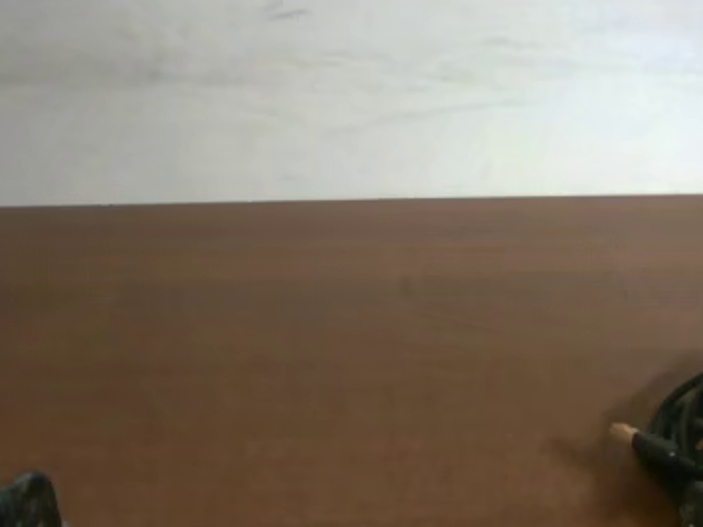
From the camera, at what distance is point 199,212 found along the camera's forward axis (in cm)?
61.0

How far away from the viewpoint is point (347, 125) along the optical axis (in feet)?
1.96

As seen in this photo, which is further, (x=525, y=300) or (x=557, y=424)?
(x=525, y=300)

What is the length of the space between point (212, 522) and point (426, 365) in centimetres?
15.9

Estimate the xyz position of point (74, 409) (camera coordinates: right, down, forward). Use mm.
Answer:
(-157, 83, 369)

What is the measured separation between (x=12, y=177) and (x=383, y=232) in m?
0.36

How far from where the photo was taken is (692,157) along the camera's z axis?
60.8cm

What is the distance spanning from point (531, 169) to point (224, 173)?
293 mm

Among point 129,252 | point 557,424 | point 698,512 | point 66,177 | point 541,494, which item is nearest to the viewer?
point 698,512

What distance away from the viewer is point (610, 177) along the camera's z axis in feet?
2.03

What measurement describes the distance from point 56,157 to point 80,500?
15.66 inches

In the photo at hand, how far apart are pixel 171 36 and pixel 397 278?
11.32 inches

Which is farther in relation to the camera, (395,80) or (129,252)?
(395,80)

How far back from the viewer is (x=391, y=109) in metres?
0.59

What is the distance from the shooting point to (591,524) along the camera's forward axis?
28.8 centimetres

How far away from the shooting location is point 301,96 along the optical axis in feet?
1.92

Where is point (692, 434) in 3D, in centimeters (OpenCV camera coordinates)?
(15.9, 8.0, 28.9)

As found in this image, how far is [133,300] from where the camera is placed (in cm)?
47.4

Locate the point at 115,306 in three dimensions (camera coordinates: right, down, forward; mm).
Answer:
(-168, 31, 466)

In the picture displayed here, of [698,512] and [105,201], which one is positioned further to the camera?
[105,201]

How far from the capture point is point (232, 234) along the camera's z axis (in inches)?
22.24

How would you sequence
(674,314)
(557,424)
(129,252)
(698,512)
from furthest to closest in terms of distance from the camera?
1. (129,252)
2. (674,314)
3. (557,424)
4. (698,512)

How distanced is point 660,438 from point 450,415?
10.9 cm
